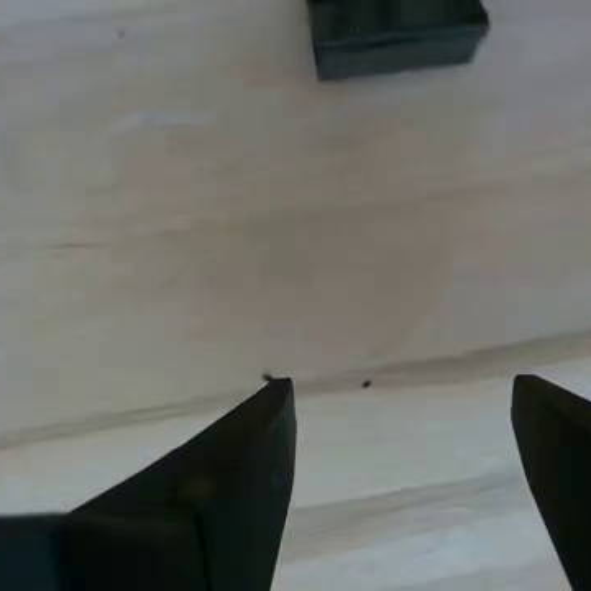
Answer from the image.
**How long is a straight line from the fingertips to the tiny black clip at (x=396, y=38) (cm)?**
7 centimeters

